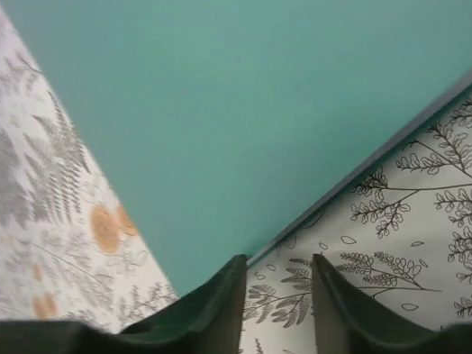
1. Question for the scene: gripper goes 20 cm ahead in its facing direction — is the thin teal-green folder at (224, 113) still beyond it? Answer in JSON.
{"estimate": false}
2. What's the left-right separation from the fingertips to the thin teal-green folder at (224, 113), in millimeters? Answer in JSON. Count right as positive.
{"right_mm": -26}
